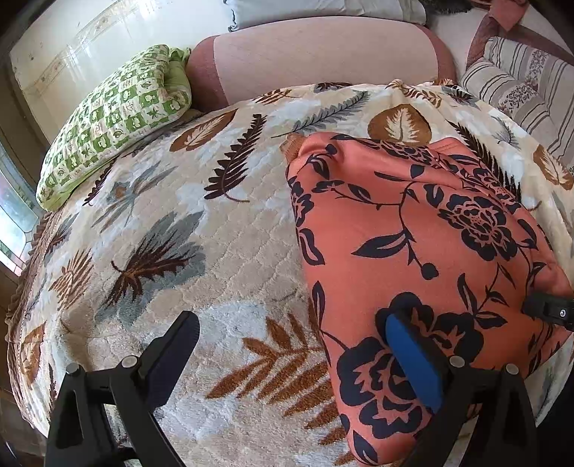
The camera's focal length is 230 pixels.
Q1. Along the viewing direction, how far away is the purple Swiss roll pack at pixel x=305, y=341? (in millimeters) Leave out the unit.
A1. Can't see any purple Swiss roll pack

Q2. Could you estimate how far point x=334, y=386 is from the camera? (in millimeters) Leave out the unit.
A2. 99

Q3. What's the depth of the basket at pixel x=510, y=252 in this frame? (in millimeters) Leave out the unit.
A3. Basket not visible

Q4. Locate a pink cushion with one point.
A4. x=321, y=54

